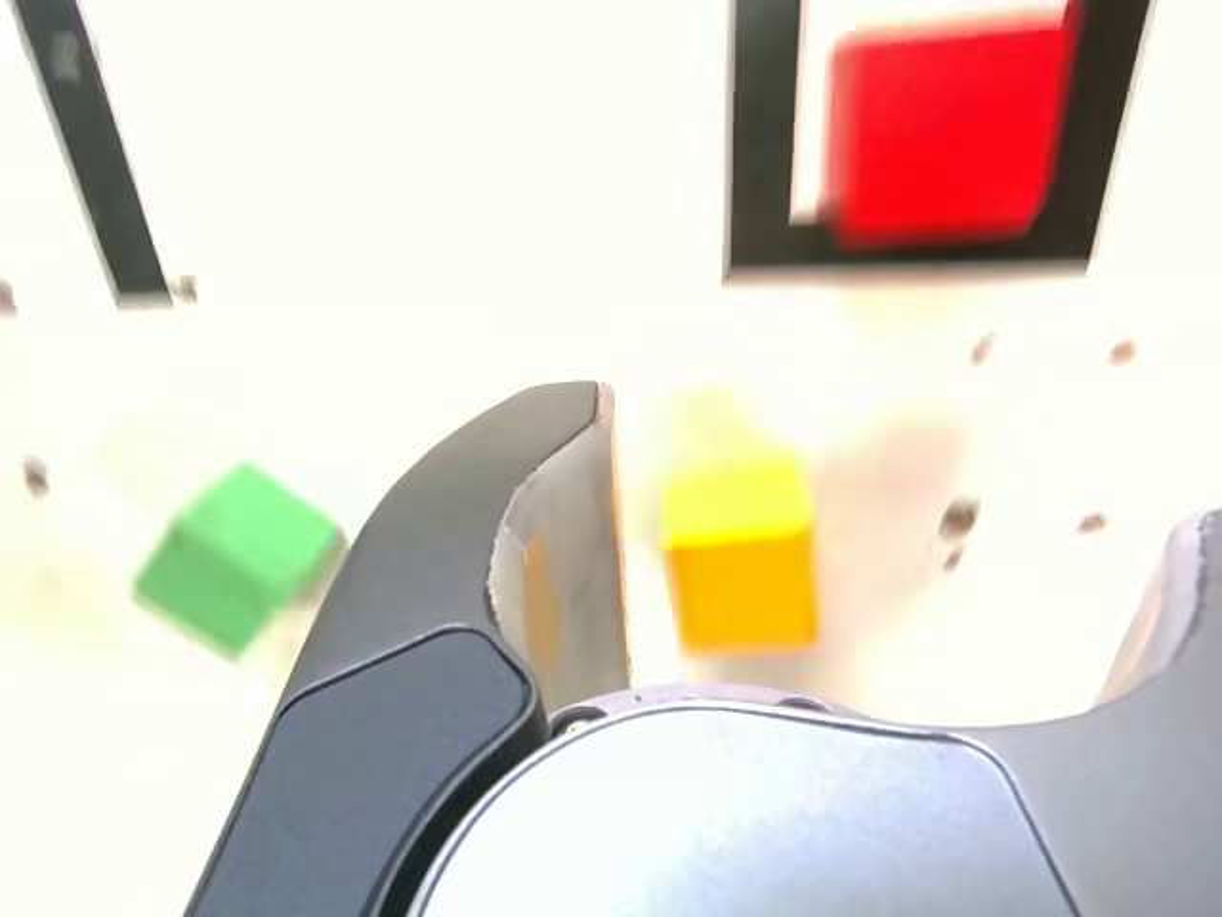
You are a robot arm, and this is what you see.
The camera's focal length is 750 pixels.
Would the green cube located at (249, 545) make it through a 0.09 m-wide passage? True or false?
true
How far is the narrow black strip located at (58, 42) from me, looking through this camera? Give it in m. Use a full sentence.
The estimated depth of the narrow black strip located at (58, 42) from the camera is 0.201 m.
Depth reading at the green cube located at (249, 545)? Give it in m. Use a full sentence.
The estimated depth of the green cube located at (249, 545) from the camera is 0.228 m.
